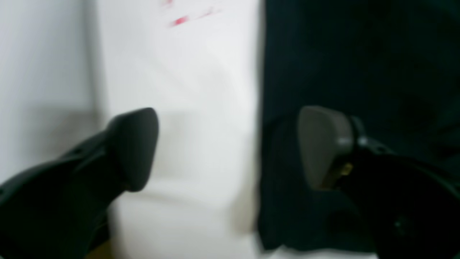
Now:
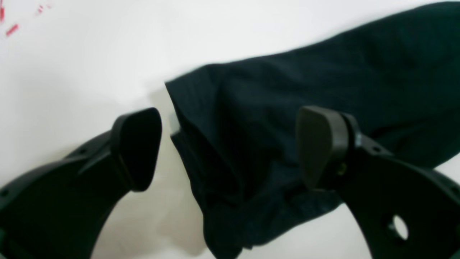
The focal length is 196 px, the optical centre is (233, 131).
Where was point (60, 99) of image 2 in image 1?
[195, 101]
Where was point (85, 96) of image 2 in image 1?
[214, 105]
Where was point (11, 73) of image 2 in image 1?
[167, 73]
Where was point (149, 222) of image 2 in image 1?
[233, 210]
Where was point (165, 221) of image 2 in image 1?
[245, 214]
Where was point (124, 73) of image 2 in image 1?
[247, 95]
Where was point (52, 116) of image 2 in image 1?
[187, 112]
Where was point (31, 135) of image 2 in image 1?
[170, 120]
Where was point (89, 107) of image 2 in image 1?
[214, 113]
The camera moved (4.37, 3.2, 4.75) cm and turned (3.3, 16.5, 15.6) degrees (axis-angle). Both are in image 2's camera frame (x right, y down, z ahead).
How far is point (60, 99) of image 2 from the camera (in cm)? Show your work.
Same point in image 1: (195, 101)
Lens distortion: small
Corrected for the turn = (195, 101) rotated by (-3.3, -16.5, -15.6) degrees = (126, 130)
Disparity in x = 126 − 60 = 66 px
Pixels from centre = 126 − 233 = -107 px
Depth = (focal length × move right − pixels from centre × move ahead) ÷ disparity = (196 × 4.37 − (-107) × 4.75) ÷ 66 = (856.52 − (-508.25)) ÷ 66 = 1364.77 ÷ 66 = 20.7 cm
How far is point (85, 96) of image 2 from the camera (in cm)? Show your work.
Same point in image 1: (214, 105)
Lens distortion: small
Corrected for the turn = (214, 105) rotated by (-3.3, -16.5, -15.6) degrees = (149, 129)
Disparity in x = 149 − 85 = 64 px
Pixels from centre = 149 − 233 = -84 px
Depth = (focal length × move right − pixels from centre × move ahead) ÷ disparity = (196 × 4.37 − (-84) × 4.75) ÷ 64 = (856.52 − (-399)) ÷ 64 = 1255.52 ÷ 64 = 19.6 cm
